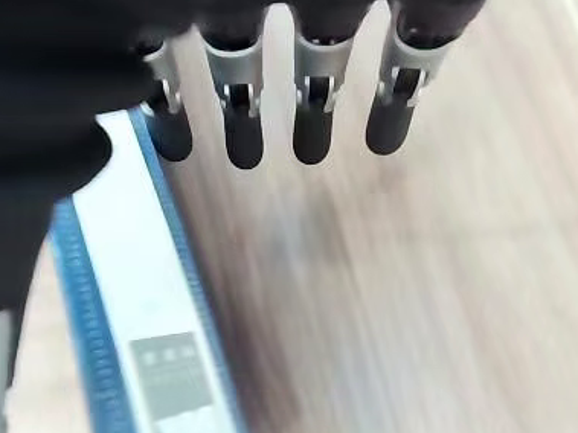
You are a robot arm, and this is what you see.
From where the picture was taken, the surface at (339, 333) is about 8.7 in away.
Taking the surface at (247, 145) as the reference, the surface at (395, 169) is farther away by 3.3 in.
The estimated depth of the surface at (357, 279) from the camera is 9.1 in.
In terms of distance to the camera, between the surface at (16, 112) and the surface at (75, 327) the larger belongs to the surface at (75, 327).
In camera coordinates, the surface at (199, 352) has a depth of 5.9 in.
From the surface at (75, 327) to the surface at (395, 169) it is 7.0 in.
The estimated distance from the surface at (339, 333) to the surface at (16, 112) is 7.5 in.
